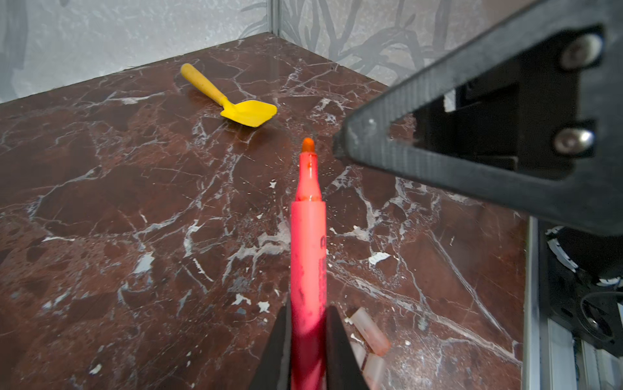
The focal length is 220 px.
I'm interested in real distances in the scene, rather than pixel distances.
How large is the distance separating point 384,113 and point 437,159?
0.022m

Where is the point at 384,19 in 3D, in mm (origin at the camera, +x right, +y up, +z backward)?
(178, 390, -524)

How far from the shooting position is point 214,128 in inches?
13.74

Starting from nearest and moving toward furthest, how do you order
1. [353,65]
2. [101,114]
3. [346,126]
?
[346,126]
[101,114]
[353,65]

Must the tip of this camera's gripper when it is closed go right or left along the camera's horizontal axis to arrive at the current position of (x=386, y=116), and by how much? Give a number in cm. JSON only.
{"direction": "right", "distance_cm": 2.6}

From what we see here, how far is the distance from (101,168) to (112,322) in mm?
188

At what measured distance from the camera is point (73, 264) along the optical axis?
8.10 inches

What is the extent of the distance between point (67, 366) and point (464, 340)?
332 millimetres

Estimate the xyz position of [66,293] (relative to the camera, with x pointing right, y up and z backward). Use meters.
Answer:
(-0.214, -0.081, -0.191)

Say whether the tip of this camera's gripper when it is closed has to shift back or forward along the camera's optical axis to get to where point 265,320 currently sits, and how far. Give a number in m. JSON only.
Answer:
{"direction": "forward", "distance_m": 0.103}

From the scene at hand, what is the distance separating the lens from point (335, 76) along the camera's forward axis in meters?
0.518

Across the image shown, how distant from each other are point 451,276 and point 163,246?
314 mm

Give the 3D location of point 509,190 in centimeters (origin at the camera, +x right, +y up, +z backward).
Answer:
(6.0, 0.1, -6.5)

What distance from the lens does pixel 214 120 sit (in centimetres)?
36.1

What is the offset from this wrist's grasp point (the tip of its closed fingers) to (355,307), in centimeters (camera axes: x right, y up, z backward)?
(4.5, -5.3, -12.0)

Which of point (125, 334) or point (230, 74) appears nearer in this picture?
point (125, 334)

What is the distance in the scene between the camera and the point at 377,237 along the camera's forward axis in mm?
265

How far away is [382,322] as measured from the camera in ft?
0.686

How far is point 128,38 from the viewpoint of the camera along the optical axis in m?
0.434

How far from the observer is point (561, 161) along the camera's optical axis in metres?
0.065

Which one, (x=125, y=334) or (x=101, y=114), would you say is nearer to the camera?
(x=125, y=334)

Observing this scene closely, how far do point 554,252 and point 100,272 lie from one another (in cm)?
49.7

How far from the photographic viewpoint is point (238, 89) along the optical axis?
1.406ft

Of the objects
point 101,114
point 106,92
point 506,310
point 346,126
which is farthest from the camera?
point 106,92

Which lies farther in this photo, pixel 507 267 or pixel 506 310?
pixel 507 267

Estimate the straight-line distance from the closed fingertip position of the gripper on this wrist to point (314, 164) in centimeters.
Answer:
6.3

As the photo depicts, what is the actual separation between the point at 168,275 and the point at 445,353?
26.8cm
